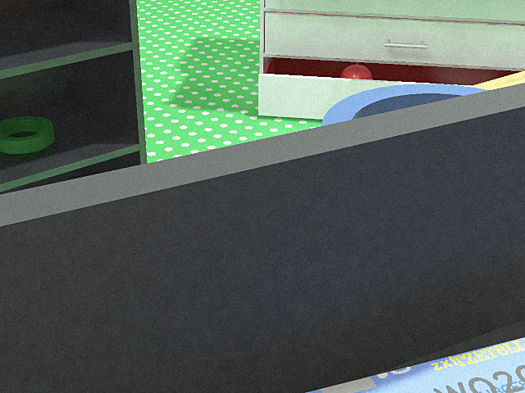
<question>Who's farther from the camera here, the spot at (3, 377) or the spot at (364, 359)?</question>
<answer>the spot at (364, 359)</answer>
<question>How far does the spot at (422, 324) lie from the point of view of this shot?</question>
<answer>0.22 meters</answer>
<question>Which is closer: the spot at (419, 238), the spot at (13, 21)?</question>
<answer>the spot at (419, 238)</answer>
<question>Depth to the spot at (291, 232), please.</question>
<answer>0.19 meters</answer>
<question>What's the distance from my viewpoint to the spot at (130, 268)?</question>
<answer>0.17 meters</answer>
<question>Distance of the spot at (422, 324) relative to the spot at (3, 377)?</question>
<answer>0.11 meters</answer>
